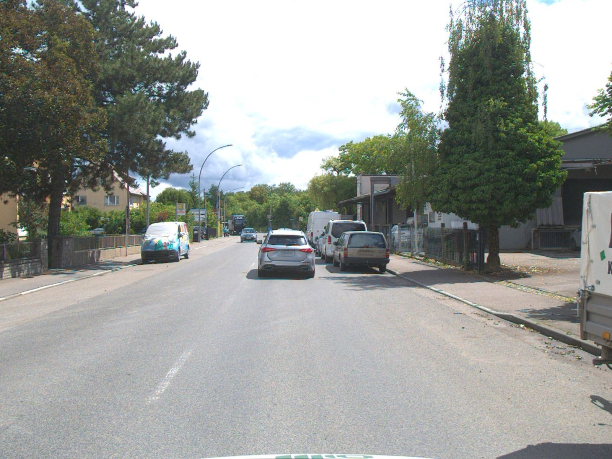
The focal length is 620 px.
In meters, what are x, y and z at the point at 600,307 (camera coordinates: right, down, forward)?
(2.19, 0.55, 4.64)

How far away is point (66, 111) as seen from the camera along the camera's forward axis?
1932cm

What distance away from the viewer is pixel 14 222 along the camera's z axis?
44.8 m

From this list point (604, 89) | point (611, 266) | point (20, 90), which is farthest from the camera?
point (20, 90)

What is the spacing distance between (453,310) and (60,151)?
13.2 metres

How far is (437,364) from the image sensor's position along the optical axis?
23.1 feet

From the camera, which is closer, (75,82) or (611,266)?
(611,266)

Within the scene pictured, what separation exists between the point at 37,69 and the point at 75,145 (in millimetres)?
3501

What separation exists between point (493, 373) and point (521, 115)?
1466 centimetres

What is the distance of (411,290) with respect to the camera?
52.5 ft

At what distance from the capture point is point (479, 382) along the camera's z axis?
6344 millimetres

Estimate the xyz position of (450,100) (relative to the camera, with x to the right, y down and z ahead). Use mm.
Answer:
(4828, -4106, 20785)

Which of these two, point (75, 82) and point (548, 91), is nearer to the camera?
point (75, 82)

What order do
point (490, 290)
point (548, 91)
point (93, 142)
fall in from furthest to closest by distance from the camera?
point (93, 142), point (548, 91), point (490, 290)

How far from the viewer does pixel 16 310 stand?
482 inches

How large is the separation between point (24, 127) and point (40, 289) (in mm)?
5926

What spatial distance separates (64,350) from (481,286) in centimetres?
1153

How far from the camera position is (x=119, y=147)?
2866 centimetres

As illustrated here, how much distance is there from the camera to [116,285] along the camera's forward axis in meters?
17.2

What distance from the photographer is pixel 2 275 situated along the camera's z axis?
18.8 metres

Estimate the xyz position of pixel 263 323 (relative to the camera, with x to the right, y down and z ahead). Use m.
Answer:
(-0.70, 1.47, 10.11)

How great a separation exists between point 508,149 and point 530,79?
7.29 ft

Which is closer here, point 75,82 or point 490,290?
point 490,290
